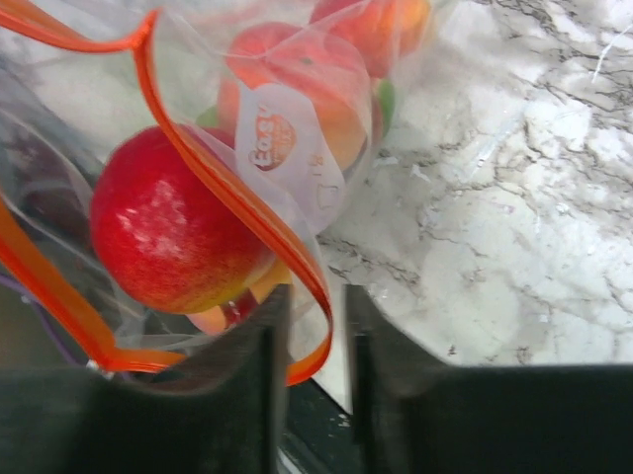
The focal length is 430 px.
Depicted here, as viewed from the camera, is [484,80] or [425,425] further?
[484,80]

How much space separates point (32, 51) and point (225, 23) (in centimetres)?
24.6

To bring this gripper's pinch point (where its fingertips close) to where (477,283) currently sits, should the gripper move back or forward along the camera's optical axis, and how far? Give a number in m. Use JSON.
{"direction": "forward", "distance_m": 0.143}

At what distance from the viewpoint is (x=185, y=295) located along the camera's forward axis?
0.520 ft

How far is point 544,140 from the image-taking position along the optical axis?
0.903 ft

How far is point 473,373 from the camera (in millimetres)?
34

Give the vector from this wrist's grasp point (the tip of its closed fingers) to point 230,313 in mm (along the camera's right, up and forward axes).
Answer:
(-37, -13, 32)

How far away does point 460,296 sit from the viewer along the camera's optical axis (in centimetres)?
29.6

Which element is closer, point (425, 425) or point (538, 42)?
point (425, 425)

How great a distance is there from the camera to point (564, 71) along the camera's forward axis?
270mm

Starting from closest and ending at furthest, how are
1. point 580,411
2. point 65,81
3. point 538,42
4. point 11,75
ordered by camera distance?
point 580,411
point 538,42
point 65,81
point 11,75

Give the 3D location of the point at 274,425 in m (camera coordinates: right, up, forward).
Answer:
(-0.011, -0.049, 0.110)

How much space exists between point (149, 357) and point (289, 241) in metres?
0.104

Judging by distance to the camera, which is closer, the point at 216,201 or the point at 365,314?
the point at 365,314

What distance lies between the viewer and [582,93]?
26.6cm

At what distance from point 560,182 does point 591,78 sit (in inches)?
2.70

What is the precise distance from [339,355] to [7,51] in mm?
488

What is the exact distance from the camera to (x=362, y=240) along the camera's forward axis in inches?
12.77

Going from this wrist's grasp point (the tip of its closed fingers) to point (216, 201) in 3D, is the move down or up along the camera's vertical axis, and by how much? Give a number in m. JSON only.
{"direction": "up", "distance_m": 0.031}

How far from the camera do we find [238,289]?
0.171 metres

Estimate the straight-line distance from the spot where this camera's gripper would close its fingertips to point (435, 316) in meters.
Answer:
0.180

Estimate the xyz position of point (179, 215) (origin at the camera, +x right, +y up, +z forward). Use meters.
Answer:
(-0.046, 0.007, 0.146)

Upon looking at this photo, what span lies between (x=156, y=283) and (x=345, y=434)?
23.4cm

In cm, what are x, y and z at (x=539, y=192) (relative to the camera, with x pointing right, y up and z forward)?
(14.8, 3.0, 27.6)

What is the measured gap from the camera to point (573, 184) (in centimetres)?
26.9

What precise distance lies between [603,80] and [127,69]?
0.398 metres

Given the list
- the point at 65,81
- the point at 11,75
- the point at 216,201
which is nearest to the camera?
the point at 216,201
